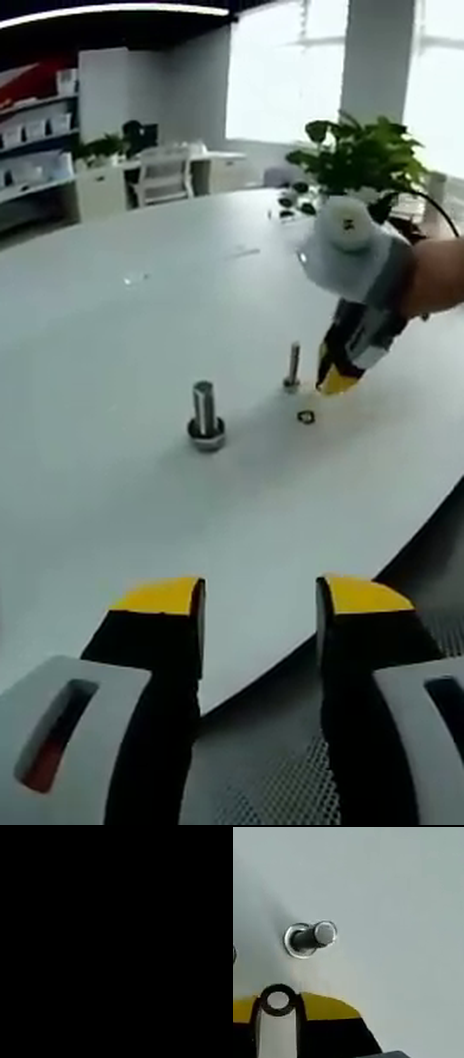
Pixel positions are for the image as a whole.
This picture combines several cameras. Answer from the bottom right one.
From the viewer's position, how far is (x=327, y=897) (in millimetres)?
155

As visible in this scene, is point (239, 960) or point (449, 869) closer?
point (239, 960)

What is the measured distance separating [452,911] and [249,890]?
156mm

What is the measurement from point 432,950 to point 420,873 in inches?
2.26

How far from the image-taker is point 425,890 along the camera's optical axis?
183 millimetres

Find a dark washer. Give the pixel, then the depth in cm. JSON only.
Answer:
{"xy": [278, 1000], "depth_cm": 14.0}

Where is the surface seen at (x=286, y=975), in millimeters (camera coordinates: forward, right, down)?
(145, -35, 20)

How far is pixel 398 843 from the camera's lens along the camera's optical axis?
177mm

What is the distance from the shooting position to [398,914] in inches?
6.80

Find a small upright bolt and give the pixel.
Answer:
(309,940)

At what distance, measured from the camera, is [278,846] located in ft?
0.48

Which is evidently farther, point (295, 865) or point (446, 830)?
point (446, 830)

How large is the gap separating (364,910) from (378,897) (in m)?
0.01

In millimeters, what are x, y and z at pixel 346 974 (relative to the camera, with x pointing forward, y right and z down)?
(158, -1, 20)

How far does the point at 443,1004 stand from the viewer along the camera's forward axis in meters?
0.19

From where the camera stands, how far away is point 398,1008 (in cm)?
17.1

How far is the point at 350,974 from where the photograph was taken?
0.16 meters

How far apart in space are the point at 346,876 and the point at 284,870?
1.60 inches

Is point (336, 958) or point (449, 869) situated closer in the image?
point (336, 958)
